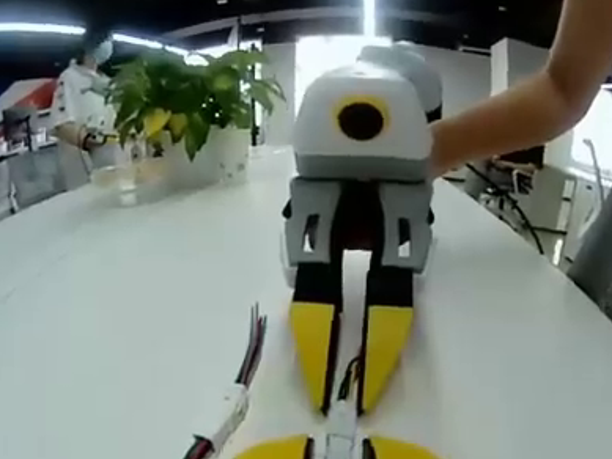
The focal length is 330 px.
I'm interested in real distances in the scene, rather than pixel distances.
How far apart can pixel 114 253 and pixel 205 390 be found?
0.843 feet

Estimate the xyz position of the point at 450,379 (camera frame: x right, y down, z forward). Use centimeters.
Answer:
(7.3, 7.5, 14.4)

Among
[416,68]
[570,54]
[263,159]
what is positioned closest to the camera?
[416,68]

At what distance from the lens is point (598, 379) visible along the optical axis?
0.122 metres

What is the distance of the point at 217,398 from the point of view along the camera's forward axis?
13.8cm

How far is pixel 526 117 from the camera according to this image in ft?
0.902

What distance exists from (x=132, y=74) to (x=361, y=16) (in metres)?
4.949

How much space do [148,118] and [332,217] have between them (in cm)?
50.7

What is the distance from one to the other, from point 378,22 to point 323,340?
5573 millimetres

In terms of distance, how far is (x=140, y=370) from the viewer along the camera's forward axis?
156mm

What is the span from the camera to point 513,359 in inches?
5.99

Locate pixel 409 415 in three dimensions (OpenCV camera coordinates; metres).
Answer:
(0.045, 0.082, 0.125)

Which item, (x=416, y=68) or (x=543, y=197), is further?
(x=543, y=197)

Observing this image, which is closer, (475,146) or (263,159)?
(475,146)

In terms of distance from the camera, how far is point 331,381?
0.140 m

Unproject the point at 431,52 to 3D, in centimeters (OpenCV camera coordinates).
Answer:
(194.4, -302.9, 467.3)

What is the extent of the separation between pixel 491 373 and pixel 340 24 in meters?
5.815

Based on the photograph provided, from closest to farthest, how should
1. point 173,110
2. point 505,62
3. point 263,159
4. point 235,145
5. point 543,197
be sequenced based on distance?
point 173,110
point 235,145
point 263,159
point 543,197
point 505,62

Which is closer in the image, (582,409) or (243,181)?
(582,409)

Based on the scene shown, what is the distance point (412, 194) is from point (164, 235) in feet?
1.000

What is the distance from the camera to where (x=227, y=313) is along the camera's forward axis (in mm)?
212

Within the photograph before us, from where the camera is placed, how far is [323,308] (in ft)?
0.485

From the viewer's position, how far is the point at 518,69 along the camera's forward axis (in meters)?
3.776
